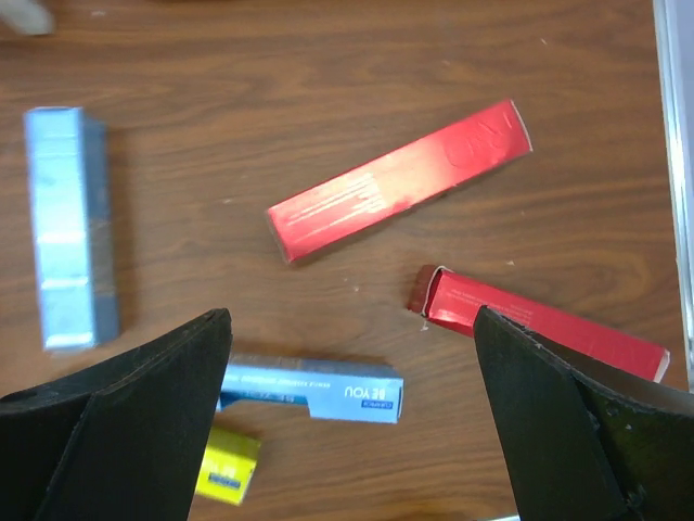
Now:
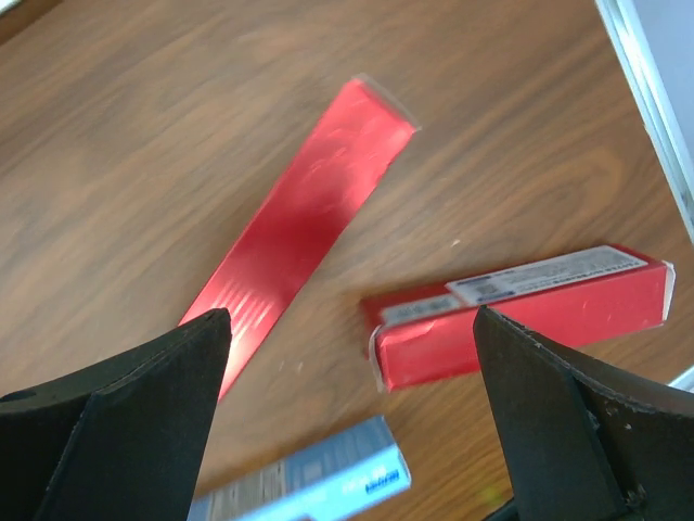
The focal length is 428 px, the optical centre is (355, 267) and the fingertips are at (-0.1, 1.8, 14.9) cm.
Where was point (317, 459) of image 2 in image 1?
[331, 365]
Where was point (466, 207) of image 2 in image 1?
[529, 242]
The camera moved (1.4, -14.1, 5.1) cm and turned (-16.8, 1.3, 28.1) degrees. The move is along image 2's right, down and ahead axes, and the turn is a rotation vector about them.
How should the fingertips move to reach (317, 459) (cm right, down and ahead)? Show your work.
Same point in image 1: (331, 365)
Lens distortion: small
Corrected for the turn = (331, 365) rotated by (16.8, -1.3, -28.1) degrees = (340, 245)
Disparity in y = 245 - 459 = -214 px
Pixels from centre = 245 - 267 = -22 px
Depth = (focal length * move down - pixels from centre * move ahead) / disparity = (428 * (-14.1) - (-22) * 5.1) / (-214) = (-6034.8 - (-112.2)) / (-214) = -5922.6 / (-214) = 27.7 cm
Right of the camera = (x - centre x) * depth / focal length = (317 - 355) * 27.7 / 428 = -2.5 cm
Down from the camera = (y - centre y) * depth / focal length = (459 - 267) * 27.7 / 428 = 12.4 cm
Offset = (right, down, depth) - fingertips = (-2.5, 12.4, 27.7) - (-0.1, 1.8, 14.9) = (-2.4, 10.6, 12.8) cm
If I closed now, would that point be between the fingertips? no
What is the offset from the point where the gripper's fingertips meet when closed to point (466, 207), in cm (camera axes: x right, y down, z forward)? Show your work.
Same point in image 1: (529, 242)
Lens distortion: small
Corrected for the turn = (529, 242) rotated by (16.8, -1.3, -28.1) degrees = (467, 30)
Disparity in y = 30 - 207 = -177 px
Pixels from centre = 30 - 267 = -237 px
Depth = (focal length * move down - pixels from centre * move ahead) / disparity = (428 * (-14.1) - (-237) * 5.1) / (-177) = (-6034.8 - (-1208.7)) / (-177) = -4826.1 / (-177) = 27.3 cm
Right of the camera = (x - centre x) * depth / focal length = (466 - 355) * 27.3 / 428 = 7.1 cm
Down from the camera = (y - centre y) * depth / focal length = (207 - 267) * 27.3 / 428 = -3.8 cm
Offset = (right, down, depth) - fingertips = (7.1, -3.8, 27.3) - (-0.1, 1.8, 14.9) = (7.2, -5.6, 12.4) cm
If I closed now, would that point be between the fingertips? no
